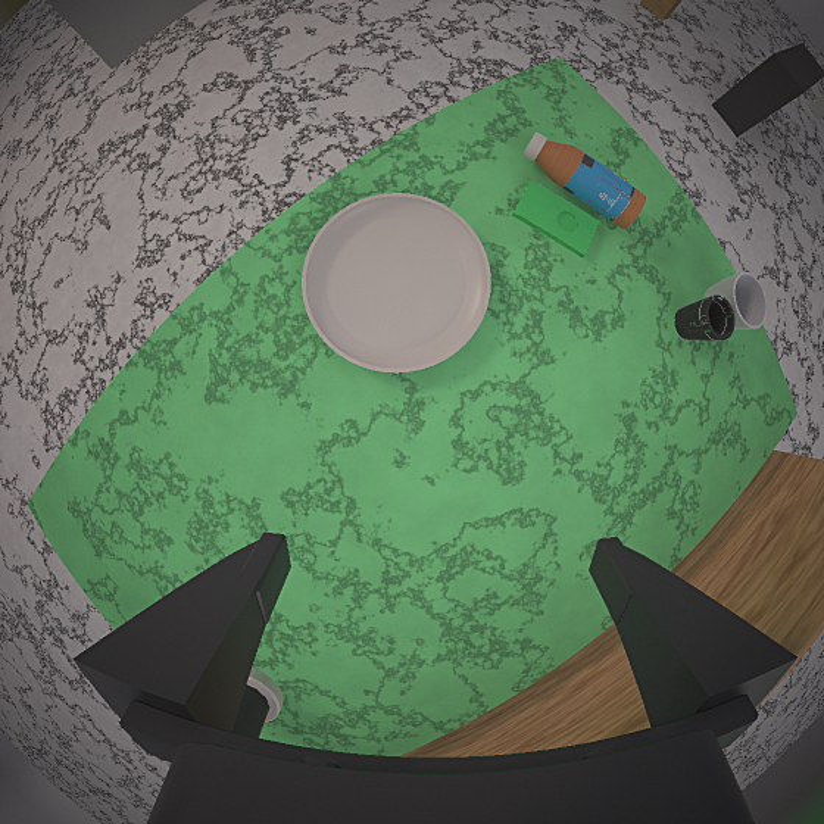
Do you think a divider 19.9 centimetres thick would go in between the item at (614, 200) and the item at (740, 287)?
Nope.
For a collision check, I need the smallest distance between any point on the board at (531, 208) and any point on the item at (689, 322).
12.7 centimetres.
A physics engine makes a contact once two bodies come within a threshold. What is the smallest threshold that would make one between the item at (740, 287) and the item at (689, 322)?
0.9 centimetres.
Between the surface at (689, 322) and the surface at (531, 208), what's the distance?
20.1 centimetres.
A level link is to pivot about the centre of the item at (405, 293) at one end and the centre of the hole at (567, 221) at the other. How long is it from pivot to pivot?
18.4 centimetres.
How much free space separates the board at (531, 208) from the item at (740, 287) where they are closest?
15.7 centimetres.
